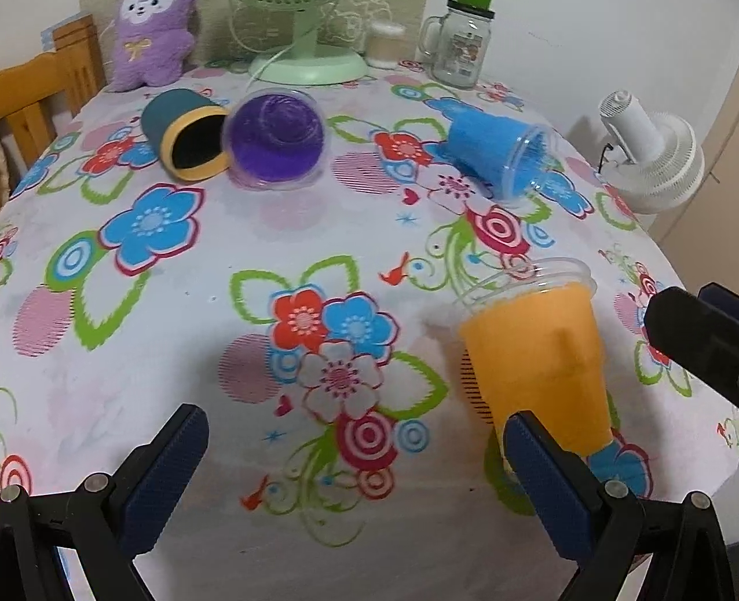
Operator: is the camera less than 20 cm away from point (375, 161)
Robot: No
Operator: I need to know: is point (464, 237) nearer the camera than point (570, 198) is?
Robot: Yes
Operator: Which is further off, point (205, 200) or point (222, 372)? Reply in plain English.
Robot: In terms of distance to the camera, between point (205, 200) and point (222, 372) the larger belongs to point (205, 200).
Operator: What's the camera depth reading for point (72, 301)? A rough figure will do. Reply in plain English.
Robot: The distance between the lens and point (72, 301) is 17 cm.
